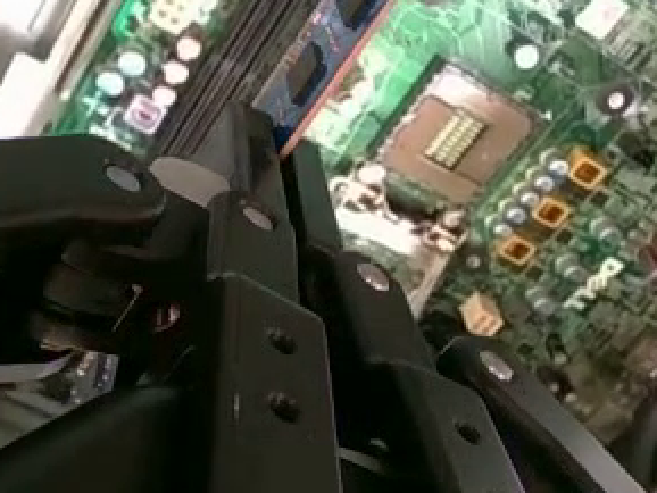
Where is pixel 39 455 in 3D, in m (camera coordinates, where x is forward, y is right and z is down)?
(0.072, -0.023, 0.017)

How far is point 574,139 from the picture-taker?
0.314 m

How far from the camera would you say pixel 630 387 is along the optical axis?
14.70 inches

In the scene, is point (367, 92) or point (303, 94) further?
point (367, 92)

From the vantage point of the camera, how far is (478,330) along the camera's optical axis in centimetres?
34.1

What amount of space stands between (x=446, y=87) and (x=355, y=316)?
19.5cm

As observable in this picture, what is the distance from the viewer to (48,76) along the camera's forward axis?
0.944 ft

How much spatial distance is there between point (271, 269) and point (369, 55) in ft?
0.627

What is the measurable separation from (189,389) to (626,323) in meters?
0.305

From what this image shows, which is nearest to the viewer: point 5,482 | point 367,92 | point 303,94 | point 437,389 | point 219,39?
point 5,482

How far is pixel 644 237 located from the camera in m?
0.341

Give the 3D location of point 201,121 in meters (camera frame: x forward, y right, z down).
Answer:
(0.286, -0.041, -0.040)

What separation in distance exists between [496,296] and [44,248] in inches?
10.58

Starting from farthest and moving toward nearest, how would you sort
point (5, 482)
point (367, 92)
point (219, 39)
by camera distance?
point (367, 92) > point (219, 39) > point (5, 482)

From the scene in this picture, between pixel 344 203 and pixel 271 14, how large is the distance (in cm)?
7.3

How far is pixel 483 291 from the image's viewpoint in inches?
13.66

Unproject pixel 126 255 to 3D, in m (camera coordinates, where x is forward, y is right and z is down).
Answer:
(0.104, -0.024, 0.001)

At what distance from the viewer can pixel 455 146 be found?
30.9 centimetres

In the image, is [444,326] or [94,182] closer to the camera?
[94,182]

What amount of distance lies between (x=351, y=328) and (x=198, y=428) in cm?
3.6

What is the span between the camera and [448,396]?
0.328 ft

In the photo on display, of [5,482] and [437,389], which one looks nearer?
[5,482]

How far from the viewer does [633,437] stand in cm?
31.9
